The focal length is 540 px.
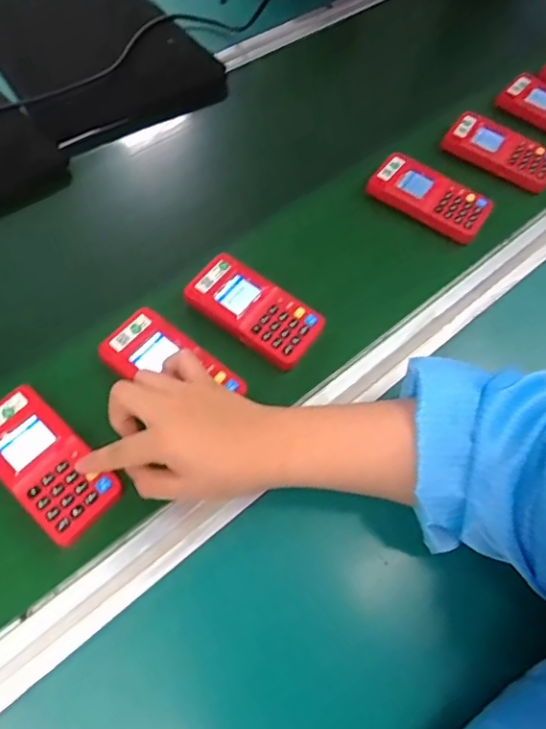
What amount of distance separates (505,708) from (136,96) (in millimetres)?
696

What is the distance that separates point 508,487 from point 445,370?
90 mm

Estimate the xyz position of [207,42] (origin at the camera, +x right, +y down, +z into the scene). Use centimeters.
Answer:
(-9.6, -47.0, 75.7)

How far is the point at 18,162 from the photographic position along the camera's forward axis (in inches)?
23.16

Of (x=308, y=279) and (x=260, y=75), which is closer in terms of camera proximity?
(x=260, y=75)

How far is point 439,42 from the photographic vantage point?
3.389ft

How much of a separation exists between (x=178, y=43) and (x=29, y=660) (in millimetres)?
704

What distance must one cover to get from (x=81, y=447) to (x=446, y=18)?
3.315 ft

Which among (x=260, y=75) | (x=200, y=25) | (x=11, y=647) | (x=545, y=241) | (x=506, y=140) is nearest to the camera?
(x=11, y=647)

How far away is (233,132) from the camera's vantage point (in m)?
1.164

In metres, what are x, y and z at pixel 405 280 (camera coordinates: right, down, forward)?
(0.272, -0.178, 1.154)

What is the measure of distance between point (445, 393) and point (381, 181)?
11.62 inches

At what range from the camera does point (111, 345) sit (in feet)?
1.471

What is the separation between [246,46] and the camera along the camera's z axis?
2.397 ft

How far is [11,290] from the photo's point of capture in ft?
1.826

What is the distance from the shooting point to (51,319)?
0.586 metres

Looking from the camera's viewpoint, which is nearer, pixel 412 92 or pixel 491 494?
pixel 491 494

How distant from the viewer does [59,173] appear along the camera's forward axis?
583 mm

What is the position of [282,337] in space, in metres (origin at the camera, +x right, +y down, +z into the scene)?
(0.007, -0.025, 0.481)

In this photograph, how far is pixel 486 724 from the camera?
0.312 meters

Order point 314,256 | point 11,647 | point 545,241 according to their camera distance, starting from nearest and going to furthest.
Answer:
point 11,647, point 545,241, point 314,256

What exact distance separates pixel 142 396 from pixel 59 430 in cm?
8.3

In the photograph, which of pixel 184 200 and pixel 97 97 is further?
pixel 184 200
